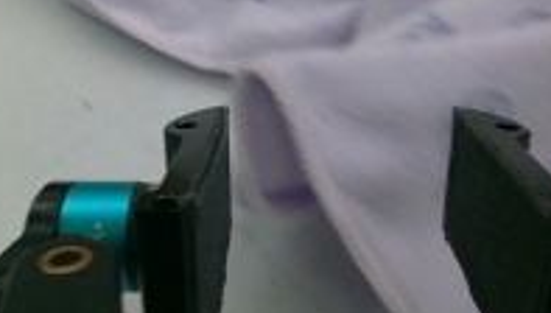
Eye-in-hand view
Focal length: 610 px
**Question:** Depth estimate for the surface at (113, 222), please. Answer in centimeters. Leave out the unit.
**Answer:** 8

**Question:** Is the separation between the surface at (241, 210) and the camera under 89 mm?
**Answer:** nope

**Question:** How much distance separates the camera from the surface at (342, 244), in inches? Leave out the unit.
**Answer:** 7

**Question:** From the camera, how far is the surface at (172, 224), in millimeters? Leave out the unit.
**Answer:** 76

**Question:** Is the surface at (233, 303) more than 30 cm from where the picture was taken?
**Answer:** nope

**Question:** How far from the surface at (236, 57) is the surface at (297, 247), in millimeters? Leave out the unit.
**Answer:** 75

